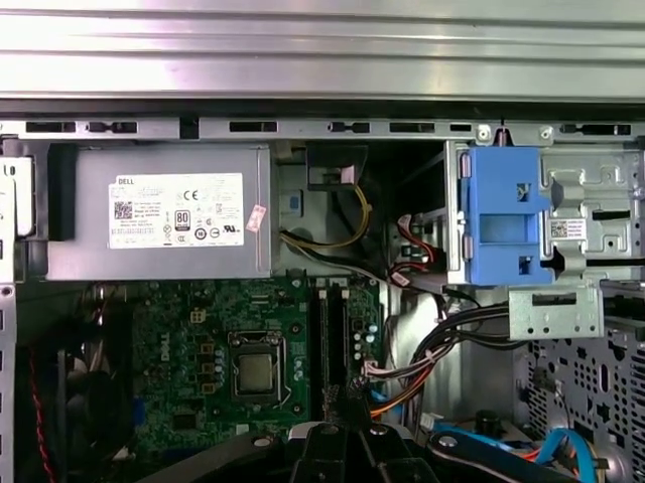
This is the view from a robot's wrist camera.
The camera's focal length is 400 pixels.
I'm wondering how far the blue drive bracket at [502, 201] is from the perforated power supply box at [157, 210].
The vector from the perforated power supply box at [157, 210] to the blue drive bracket at [502, 201] has a length of 20 cm.
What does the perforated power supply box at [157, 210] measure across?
A gripper closing on the perforated power supply box at [157, 210] needs an opening of about 8 cm.
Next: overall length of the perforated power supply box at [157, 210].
At its longest, the perforated power supply box at [157, 210] measures roughly 12 cm.
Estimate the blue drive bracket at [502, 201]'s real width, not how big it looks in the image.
In reality, the blue drive bracket at [502, 201] is 4 cm wide.
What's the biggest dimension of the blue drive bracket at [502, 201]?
The object referred to as the blue drive bracket at [502, 201] is roughly 8 cm long.
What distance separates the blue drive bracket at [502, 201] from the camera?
The camera is separated from the blue drive bracket at [502, 201] by 23 cm.
